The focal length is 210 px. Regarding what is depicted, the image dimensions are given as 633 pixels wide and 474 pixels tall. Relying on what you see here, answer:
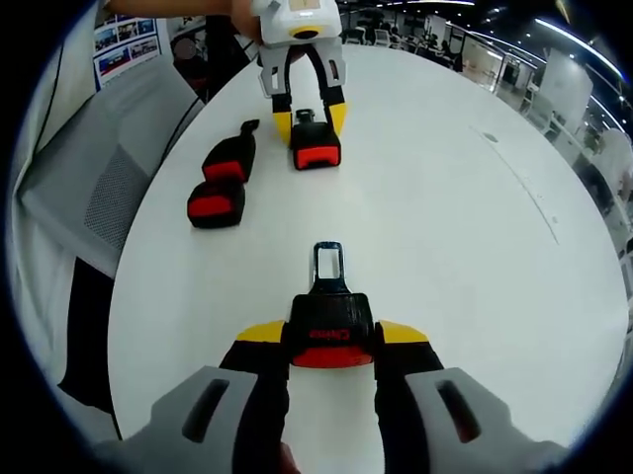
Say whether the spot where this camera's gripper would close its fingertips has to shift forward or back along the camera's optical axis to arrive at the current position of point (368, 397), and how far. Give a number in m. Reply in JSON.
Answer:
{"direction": "back", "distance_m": 0.021}

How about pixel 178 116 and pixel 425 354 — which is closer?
pixel 425 354

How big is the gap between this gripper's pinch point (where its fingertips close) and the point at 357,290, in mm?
39

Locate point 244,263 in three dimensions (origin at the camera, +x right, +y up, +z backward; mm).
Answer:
(-63, -22, -161)

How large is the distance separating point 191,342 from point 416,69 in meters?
0.898

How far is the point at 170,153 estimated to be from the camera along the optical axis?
270 millimetres

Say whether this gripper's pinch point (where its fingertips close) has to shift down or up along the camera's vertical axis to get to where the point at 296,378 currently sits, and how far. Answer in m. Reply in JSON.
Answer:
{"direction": "down", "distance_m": 0.032}

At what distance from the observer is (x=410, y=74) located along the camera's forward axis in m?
0.463

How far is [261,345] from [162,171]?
1.011ft

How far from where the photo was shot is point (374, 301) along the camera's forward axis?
14.5 centimetres

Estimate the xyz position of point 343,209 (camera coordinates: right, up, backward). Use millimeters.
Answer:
(20, 24, -193)

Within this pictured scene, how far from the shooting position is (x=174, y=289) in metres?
0.144

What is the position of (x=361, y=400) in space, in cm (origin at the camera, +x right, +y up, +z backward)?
(2.6, -10.8, -10.4)

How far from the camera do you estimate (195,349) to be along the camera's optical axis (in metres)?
0.119

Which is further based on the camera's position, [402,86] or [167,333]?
[402,86]

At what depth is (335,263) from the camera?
0.518 ft

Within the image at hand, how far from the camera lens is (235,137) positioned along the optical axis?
21.6 cm

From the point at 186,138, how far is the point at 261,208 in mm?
263

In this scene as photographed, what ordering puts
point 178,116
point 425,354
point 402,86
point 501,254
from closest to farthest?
point 425,354, point 501,254, point 178,116, point 402,86

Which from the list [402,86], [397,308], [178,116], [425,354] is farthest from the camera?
[402,86]

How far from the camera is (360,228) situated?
0.596ft

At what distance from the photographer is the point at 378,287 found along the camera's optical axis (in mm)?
151

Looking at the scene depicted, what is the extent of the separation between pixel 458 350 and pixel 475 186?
215mm

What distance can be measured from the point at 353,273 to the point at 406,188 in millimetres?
119

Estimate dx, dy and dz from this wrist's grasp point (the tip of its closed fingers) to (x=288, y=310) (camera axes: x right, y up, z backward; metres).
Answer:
(-0.028, 0.009, -0.015)

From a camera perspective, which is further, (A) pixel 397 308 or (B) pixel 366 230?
(B) pixel 366 230

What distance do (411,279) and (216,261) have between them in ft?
0.533
